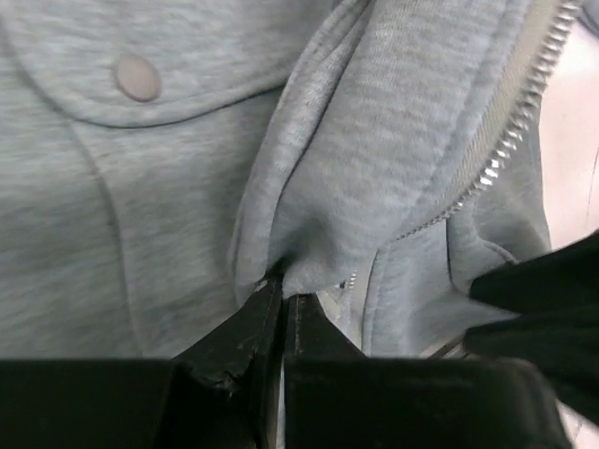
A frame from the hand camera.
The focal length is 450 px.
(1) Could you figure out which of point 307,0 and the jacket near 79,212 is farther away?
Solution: Point 307,0.
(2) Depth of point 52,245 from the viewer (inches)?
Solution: 4.8 inches.
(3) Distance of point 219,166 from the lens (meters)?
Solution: 0.155 meters.
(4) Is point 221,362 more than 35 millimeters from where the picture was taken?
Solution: Yes.
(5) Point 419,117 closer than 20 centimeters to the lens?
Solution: Yes.
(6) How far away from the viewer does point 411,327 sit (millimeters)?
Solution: 220 millimeters.
